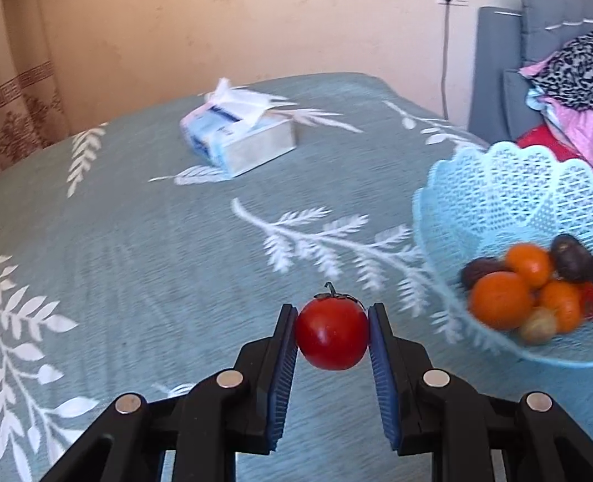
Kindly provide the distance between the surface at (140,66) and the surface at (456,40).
127.4 centimetres

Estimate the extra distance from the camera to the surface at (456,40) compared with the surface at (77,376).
97.7 centimetres

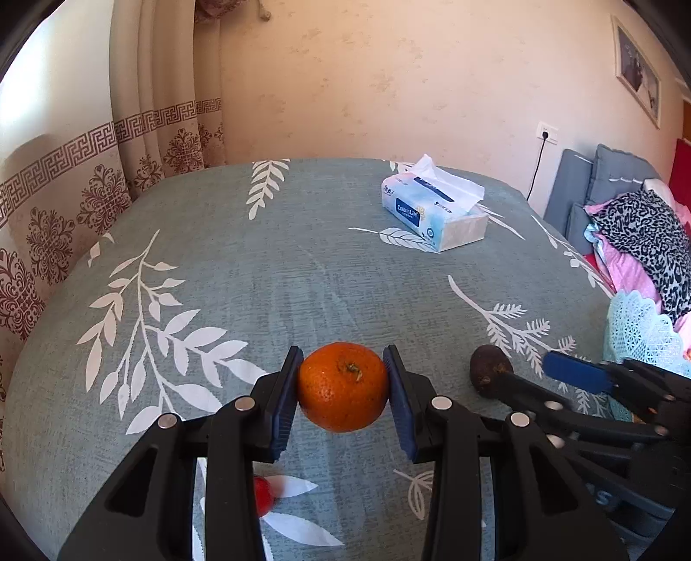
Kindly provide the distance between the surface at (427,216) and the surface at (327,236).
11.7 centimetres

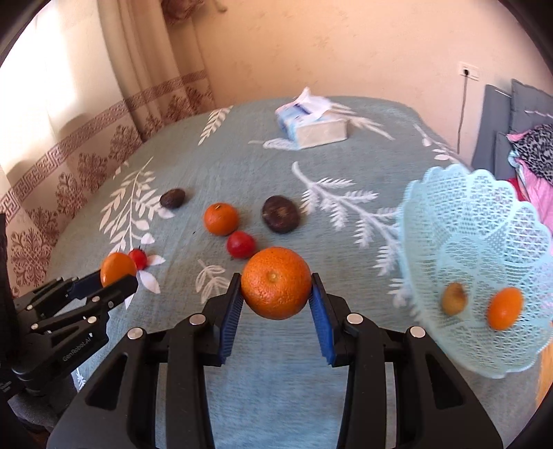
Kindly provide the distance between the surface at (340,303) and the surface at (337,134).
31.2 centimetres

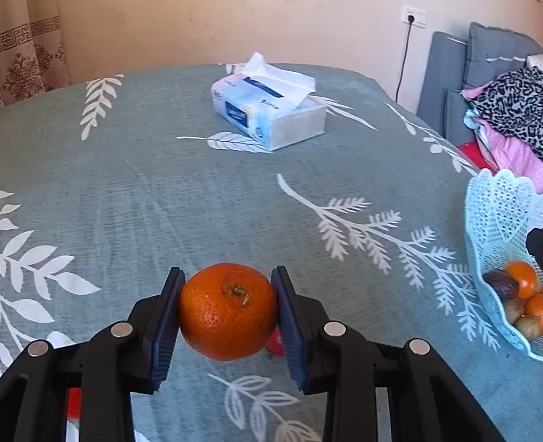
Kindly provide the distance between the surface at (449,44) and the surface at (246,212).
155.9 centimetres

